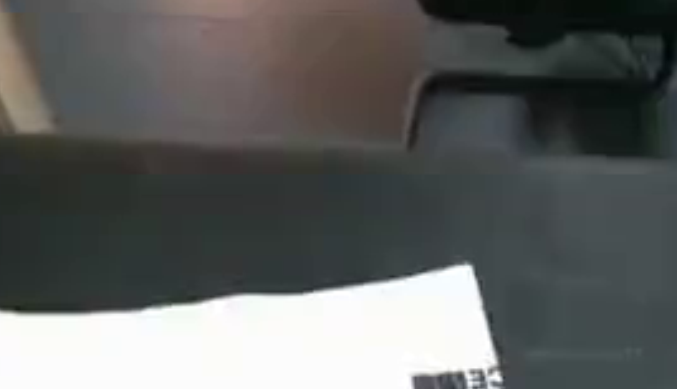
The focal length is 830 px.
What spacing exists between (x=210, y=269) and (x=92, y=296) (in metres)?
0.041

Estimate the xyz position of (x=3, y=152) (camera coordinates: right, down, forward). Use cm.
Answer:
(-14.3, -1.7, 37.0)

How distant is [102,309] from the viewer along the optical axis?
0.937ft

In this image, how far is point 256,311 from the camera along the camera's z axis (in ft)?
0.903

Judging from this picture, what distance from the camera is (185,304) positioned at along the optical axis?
0.281 meters

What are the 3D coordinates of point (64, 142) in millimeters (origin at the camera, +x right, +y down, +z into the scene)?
(-117, -21, 369)

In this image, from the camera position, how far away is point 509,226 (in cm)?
30.2

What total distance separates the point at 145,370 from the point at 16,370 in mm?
41

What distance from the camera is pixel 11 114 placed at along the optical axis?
1.009 m

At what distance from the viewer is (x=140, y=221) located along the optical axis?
12.73 inches

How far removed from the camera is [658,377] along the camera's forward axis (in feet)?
0.786

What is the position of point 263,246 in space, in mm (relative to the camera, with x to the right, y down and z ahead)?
(-27, 19, 305)

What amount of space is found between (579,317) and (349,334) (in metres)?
0.076

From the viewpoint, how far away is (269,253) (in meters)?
0.301

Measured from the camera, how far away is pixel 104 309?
285 millimetres
